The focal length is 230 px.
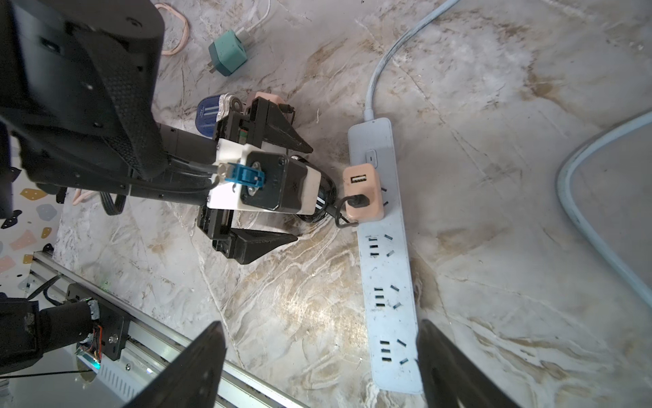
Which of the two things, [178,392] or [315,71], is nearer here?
[178,392]

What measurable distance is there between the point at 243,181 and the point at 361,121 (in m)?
0.165

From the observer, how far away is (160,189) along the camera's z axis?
16.8cm

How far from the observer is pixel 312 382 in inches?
9.81

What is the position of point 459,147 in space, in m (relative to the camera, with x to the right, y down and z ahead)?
(0.133, -0.049, 0.219)

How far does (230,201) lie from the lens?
161 millimetres

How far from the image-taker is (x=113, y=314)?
38.5 cm

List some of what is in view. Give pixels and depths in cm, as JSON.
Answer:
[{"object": "power strip", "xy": [384, 283], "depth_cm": 20.5}, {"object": "teal charger", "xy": [228, 52], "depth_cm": 32.6}, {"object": "pink adapter", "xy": [363, 190], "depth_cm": 17.6}]

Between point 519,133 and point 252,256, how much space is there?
0.260 m

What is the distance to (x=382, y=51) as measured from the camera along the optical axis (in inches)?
10.30

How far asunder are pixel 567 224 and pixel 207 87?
469 mm

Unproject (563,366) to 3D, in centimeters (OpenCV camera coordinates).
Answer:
(18.6, 11.7, 17.4)

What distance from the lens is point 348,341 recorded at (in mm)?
239

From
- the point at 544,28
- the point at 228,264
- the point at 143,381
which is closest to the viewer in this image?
the point at 544,28

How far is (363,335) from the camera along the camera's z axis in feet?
0.766

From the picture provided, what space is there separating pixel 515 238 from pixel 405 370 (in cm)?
14.0

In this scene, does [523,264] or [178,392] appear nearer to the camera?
[178,392]

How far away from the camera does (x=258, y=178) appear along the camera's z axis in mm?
150
